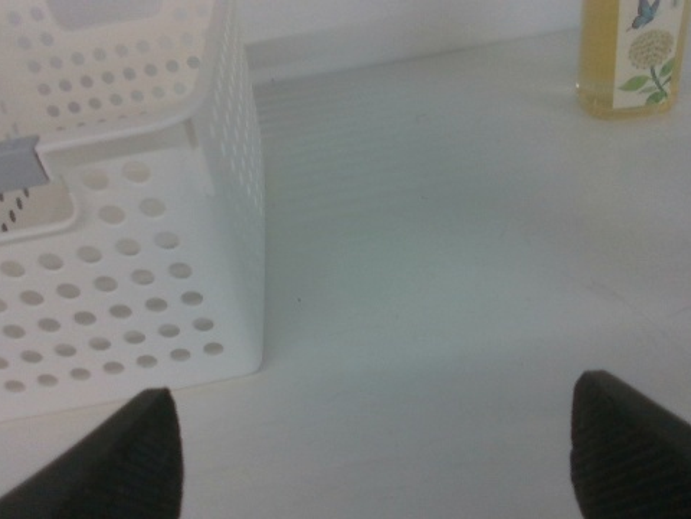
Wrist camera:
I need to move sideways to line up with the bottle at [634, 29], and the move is 6.7 inches to the right.
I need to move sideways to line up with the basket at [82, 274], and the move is 4.5 inches to the left.
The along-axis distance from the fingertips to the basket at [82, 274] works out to 5.5 inches.
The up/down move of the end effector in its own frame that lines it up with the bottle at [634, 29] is 2.3 inches up.
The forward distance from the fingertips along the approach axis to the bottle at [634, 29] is 13.4 inches.
